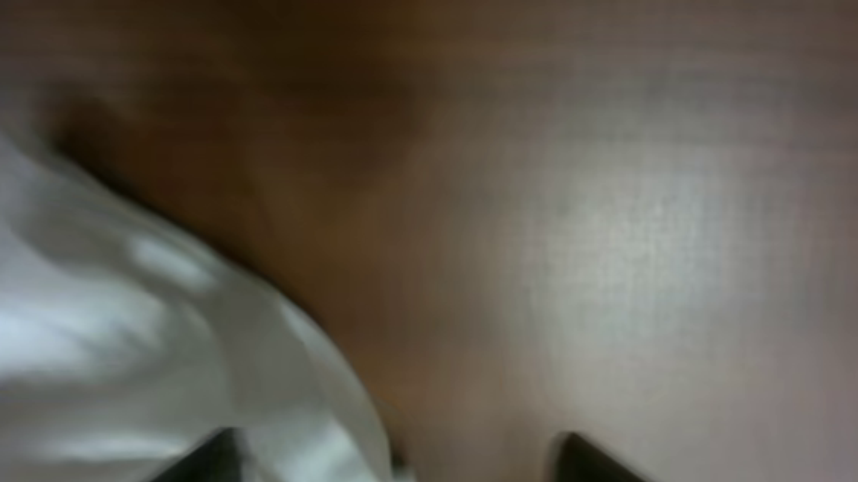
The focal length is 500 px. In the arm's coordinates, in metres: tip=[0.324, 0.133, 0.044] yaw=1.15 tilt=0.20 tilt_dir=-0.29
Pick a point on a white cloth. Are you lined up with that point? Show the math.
White cloth: pixel (104, 345)
Where the gripper would land: (392, 286)
Error right in the picture ≈ -0.080 m
Error up in the picture ≈ -0.013 m
Picture right, in the arm's axes = (cos(yaw), sin(yaw)) = (cos(1.15), sin(1.15)) = (0.408, 0.913)
Picture up, in the arm's axes = (-sin(yaw), cos(yaw)) = (-0.913, 0.408)
Move = error right × picture right + error up × picture up = -0.080 × (0.408, 0.913) + (-0.013) × (-0.913, 0.408) = (-0.021, -0.078) m
Goal = tip + move = (0.324, 0.133) + (-0.021, -0.078) = (0.303, 0.055) m
Length of the move = √((-0.021)² + (-0.078)²) = 0.081 m
Lined up (within 0.02 m)? 0.081 ≥ 0.02, so no
